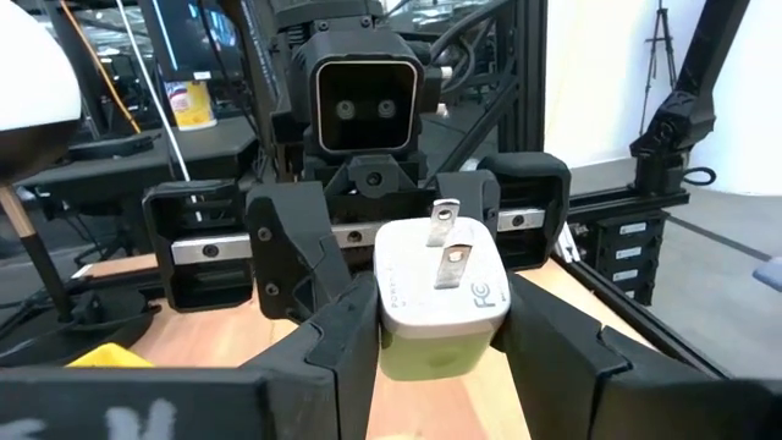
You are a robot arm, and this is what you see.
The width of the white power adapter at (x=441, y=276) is 3.1 cm.
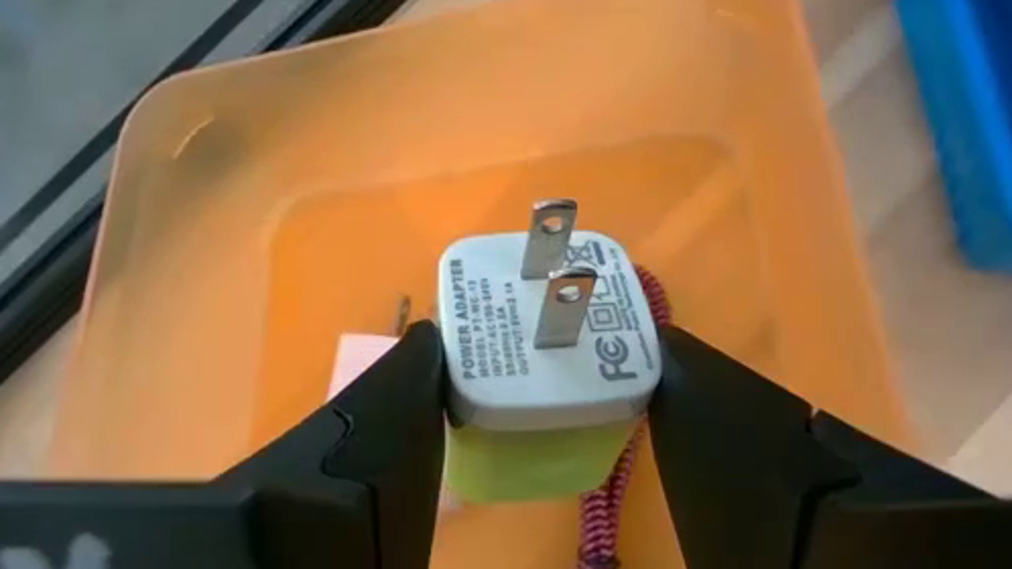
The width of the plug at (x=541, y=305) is 3.0 cm.
